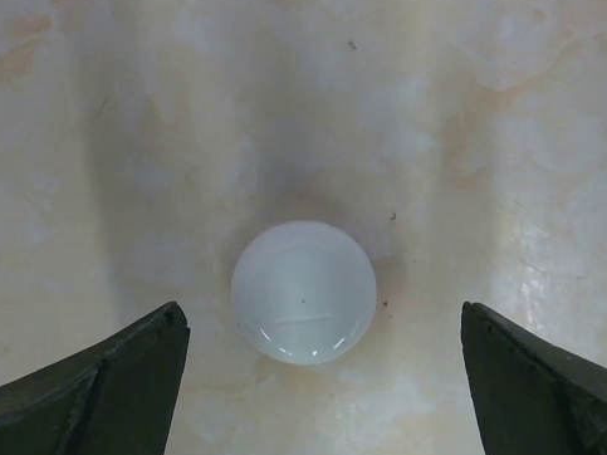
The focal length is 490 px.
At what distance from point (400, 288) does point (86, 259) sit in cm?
11.4

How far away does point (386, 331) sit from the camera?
179 millimetres

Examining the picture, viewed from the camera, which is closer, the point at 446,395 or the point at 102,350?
the point at 102,350

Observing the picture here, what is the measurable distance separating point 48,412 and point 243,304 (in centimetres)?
9.2

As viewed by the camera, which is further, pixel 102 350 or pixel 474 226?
pixel 474 226

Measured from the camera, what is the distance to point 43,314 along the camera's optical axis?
0.18m

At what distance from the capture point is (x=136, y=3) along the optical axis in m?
0.17

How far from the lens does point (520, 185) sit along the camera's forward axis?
6.73 inches

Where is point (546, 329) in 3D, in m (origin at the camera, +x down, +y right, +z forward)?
(0.038, 0.091, 0.178)

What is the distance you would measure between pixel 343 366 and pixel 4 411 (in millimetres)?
127

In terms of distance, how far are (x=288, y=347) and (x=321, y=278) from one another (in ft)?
0.09

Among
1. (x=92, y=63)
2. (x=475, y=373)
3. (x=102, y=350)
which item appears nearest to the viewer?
(x=102, y=350)

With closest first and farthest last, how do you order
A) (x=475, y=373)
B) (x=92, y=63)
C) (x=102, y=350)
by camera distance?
(x=102, y=350) < (x=475, y=373) < (x=92, y=63)

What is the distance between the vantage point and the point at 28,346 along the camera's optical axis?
0.604ft

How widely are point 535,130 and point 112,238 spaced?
0.15 m

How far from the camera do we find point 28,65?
17.1cm

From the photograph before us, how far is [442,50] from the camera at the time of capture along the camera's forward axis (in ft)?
0.54

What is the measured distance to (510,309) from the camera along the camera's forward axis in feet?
0.58

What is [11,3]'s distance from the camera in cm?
16.8

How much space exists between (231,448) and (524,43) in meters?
0.18

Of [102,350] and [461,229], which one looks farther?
[461,229]

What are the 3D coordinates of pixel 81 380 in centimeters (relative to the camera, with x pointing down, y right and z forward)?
(2.8, -4.1, 8.9)

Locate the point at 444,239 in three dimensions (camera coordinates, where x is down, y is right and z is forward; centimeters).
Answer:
(0.4, 5.1, 17.4)
